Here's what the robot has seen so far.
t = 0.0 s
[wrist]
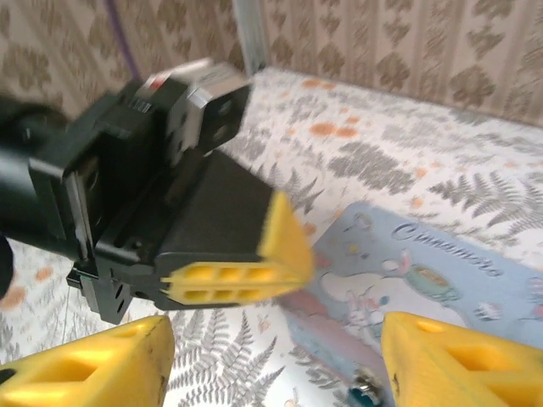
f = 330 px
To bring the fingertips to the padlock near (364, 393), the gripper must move 62 mm right, 143 mm down and 80 mm forward.
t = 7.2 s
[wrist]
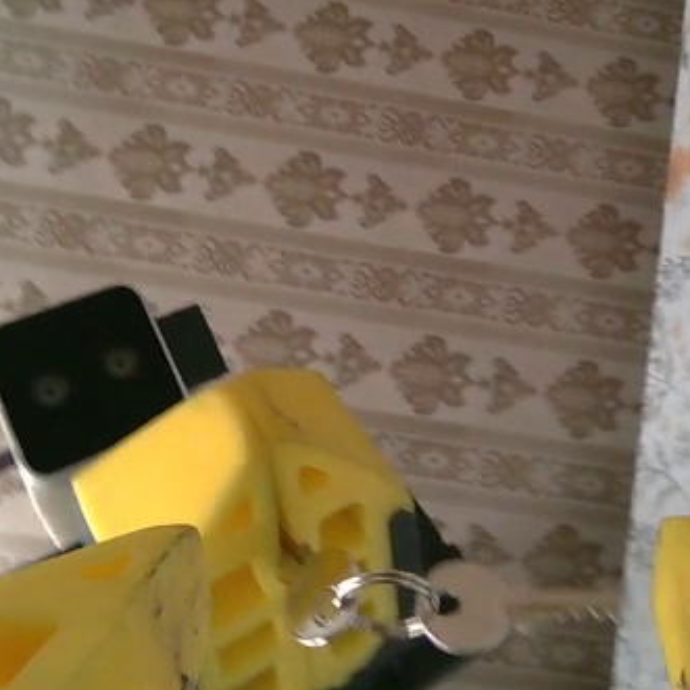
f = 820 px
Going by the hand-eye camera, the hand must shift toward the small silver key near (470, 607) down.
